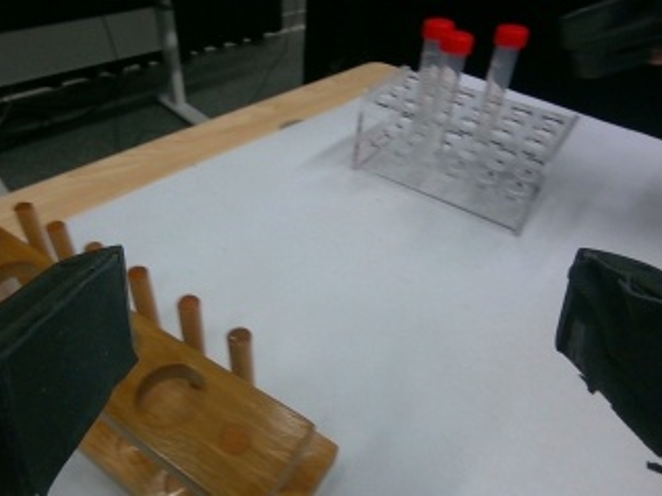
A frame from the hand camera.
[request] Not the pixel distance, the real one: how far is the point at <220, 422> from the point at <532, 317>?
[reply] 23.0cm
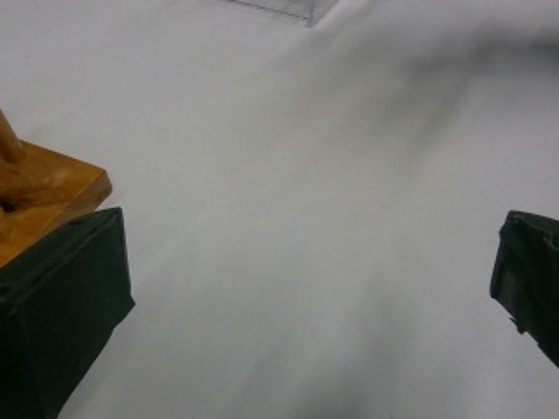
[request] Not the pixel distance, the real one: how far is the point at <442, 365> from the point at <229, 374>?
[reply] 8.0cm
